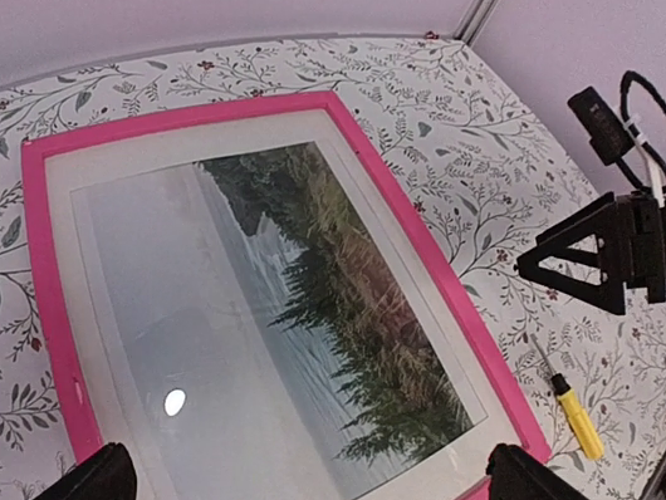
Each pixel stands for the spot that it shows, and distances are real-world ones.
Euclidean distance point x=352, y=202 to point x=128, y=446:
27.5 cm
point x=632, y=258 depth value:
21.6 cm
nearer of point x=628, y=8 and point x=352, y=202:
point x=352, y=202
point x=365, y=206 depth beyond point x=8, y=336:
15.0 cm
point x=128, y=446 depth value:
22.8 cm
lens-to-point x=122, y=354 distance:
25.7 cm
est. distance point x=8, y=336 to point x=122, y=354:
9.5 cm
